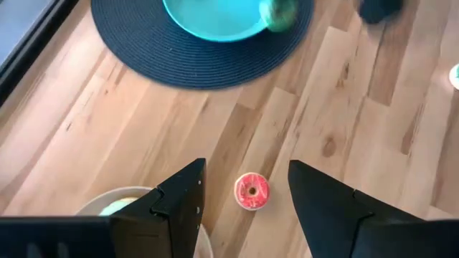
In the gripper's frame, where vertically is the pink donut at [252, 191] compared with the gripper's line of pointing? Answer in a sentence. Looking through the wrist camera, the vertical separation between the gripper's forward line and the pink donut at [252, 191] is 13.0 centimeters down.
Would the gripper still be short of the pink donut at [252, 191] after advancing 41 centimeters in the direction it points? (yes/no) no
